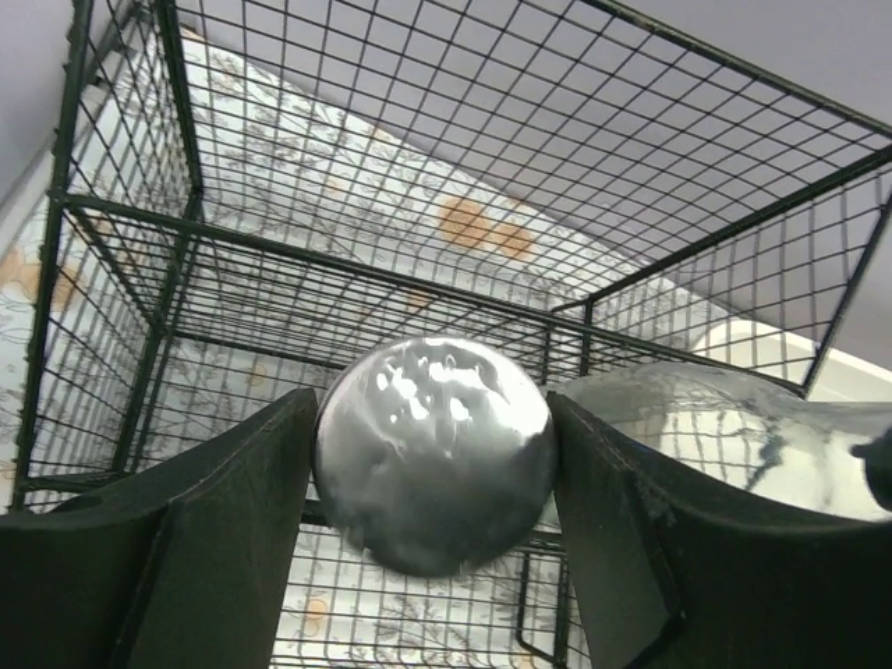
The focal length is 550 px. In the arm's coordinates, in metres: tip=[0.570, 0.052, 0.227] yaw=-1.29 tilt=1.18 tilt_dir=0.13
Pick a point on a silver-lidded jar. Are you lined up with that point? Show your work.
Silver-lidded jar: pixel (435, 456)
Where the gripper would land if it went straight down: (430, 405)
Error right in the picture ≈ -0.008 m
Error up in the picture ≈ -0.016 m
Picture right, in the arm's axes = (cos(yaw), sin(yaw)) = (cos(-1.29), sin(-1.29)) = (0.277, -0.961)
Picture up, in the arm's axes = (-sin(yaw), cos(yaw)) = (0.961, 0.277)
Move = error right × picture right + error up × picture up = -0.008 × (0.277, -0.961) + (-0.016) × (0.961, 0.277) = (-0.018, 0.003) m
New position = tip + move = (0.570, 0.052) + (-0.018, 0.003) = (0.552, 0.055) m
Length of the move = √((-0.018)² + 0.003²) = 0.018 m
Lined up (within 0.02 m)? 0.018 < 0.02, so yes
